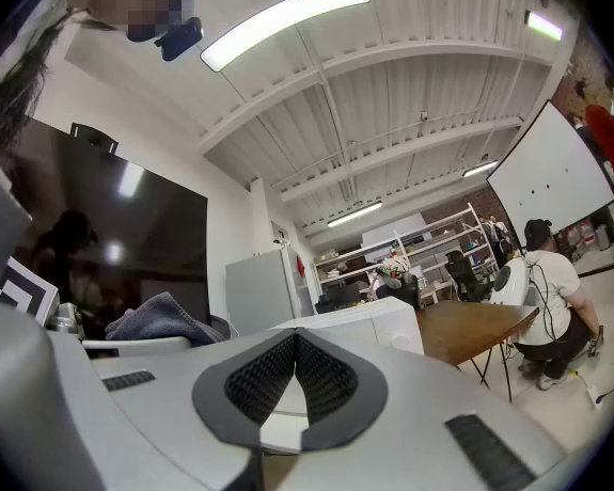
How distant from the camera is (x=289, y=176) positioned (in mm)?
2391

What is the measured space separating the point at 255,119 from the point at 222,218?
3.802ft

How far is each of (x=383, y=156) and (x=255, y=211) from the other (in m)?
2.160

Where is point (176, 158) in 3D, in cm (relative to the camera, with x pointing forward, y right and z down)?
(107.1, -114.6, -77.9)

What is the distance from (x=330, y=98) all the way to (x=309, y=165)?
1.130m

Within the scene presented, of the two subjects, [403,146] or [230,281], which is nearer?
[230,281]

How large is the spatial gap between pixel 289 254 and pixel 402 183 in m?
3.473

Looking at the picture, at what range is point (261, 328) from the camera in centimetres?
103.0

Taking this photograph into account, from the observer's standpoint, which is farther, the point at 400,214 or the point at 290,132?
the point at 400,214

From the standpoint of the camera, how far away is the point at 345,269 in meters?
4.566

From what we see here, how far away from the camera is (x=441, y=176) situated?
328.9 centimetres

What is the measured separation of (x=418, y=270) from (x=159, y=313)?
3.047 meters

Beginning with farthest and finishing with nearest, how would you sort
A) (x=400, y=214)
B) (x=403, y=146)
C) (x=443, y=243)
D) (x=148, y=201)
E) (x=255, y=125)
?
(x=400, y=214), (x=443, y=243), (x=403, y=146), (x=255, y=125), (x=148, y=201)

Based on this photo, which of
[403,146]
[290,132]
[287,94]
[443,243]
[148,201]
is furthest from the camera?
[443,243]

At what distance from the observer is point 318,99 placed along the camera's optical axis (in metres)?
1.406

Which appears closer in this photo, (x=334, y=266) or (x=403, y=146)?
(x=403, y=146)

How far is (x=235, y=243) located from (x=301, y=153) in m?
1.521

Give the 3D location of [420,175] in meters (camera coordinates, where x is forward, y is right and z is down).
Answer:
(3.134, 2.608, -1.585)

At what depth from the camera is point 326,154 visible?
2177mm

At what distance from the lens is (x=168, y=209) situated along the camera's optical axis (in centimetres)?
54.8

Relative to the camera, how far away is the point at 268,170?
2195 mm

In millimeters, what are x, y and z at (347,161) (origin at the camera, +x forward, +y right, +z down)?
(2075, 576, -1165)

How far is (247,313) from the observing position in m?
1.081
